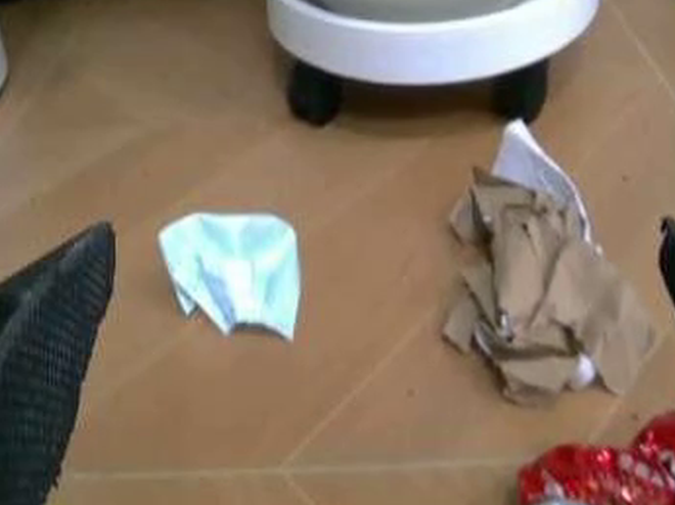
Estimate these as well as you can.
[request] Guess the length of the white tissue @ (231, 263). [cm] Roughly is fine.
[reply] approximately 11cm
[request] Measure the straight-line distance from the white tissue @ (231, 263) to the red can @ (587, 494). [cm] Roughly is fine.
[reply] approximately 31cm
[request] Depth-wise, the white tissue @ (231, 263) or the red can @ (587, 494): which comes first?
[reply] the red can
